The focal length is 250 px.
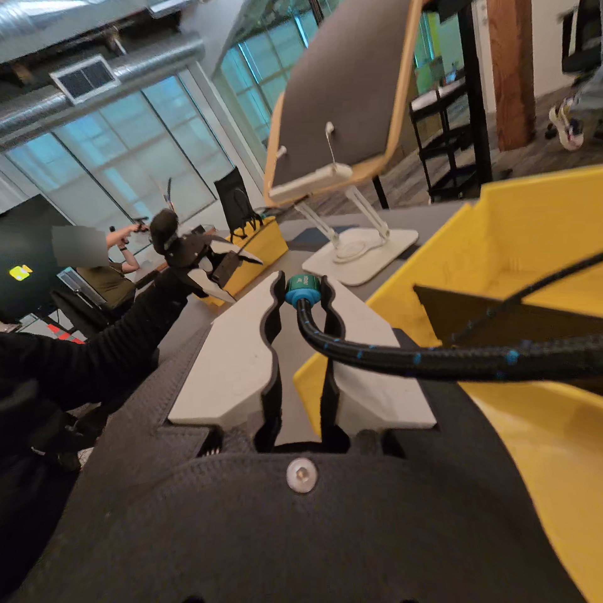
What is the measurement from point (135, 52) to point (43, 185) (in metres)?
2.417

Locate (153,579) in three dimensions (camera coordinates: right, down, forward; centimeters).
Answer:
(-2.2, 4.2, 3.8)

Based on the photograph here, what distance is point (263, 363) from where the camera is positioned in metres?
0.079

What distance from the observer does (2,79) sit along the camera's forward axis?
322.3cm

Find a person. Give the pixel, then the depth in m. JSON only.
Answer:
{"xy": [111, 280], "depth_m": 2.201}

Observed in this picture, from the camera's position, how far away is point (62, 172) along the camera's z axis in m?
3.992

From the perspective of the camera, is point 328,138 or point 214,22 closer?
point 328,138

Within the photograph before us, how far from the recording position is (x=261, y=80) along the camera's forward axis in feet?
16.335

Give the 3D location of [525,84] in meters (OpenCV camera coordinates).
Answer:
(1.621, -1.569, 1.833)

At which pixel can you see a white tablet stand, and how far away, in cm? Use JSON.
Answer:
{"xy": [362, 258], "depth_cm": 48.7}

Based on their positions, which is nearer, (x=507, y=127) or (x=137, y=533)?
(x=137, y=533)

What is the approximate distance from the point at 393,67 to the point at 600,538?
1.446 ft

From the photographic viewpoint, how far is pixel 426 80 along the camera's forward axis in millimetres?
3735

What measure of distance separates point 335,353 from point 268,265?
679 millimetres

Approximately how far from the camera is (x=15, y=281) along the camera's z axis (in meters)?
2.936

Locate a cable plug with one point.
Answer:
(301,285)

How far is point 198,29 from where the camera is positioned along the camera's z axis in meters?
3.871

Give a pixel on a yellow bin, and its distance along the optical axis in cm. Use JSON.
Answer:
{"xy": [509, 254], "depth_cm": 27.7}

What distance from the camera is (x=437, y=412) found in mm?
66

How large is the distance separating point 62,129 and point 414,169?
5.202 meters

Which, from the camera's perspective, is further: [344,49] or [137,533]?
[344,49]
